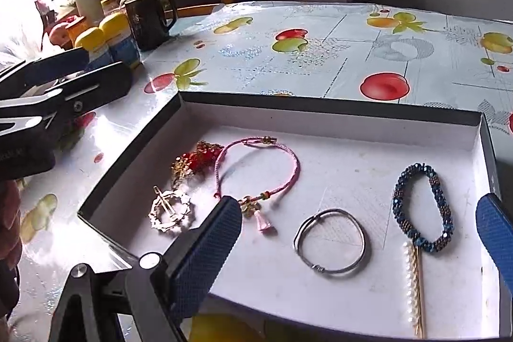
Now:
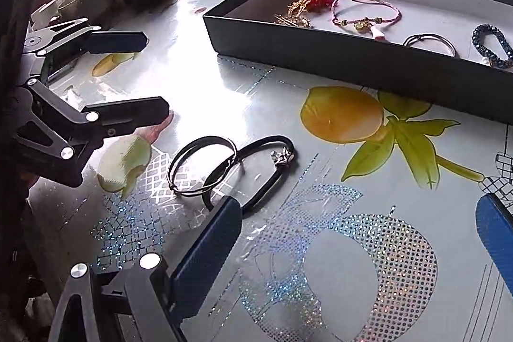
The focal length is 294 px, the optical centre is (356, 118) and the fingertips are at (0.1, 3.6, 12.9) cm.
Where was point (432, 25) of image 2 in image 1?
[341, 178]
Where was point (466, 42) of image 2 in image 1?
[384, 211]
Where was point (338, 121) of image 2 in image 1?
out of view
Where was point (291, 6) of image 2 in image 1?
[174, 168]
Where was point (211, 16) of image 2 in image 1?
[81, 216]
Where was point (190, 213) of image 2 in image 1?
out of view
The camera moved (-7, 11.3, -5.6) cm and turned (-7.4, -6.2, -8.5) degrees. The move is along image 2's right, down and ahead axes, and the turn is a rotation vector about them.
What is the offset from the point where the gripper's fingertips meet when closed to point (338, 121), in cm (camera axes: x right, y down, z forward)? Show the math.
Same point in image 1: out of view, so can't triangulate
Depth by eye ~ 19.0 cm
Right of the camera = (x - centre x) * depth / focal length = (338 - 356) * 19.0 / 294 = -1.2 cm
Down from the camera = (y - centre y) * depth / focal length = (121 - 118) * 19.0 / 294 = 0.2 cm
From the fingertips = (right, down, depth) - fingertips = (-1.2, 0.2, 19.0) - (0.1, 3.6, 12.9) = (-1.3, -3.4, 6.1) cm
Between the fingers? no
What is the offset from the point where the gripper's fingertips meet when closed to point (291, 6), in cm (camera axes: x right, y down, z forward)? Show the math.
Same point in image 1: (174, 168)
Lens distortion: too large to triangulate
Depth by eye ~ 29.6 cm
Right of the camera ~ -7.0 cm
Down from the camera ~ -12.1 cm
From the fingertips = (right, down, depth) - fingertips = (-7.0, -12.1, 29.6) - (0.1, 3.6, 12.9) = (-7.1, -15.7, 16.7) cm
Between the fingers? no
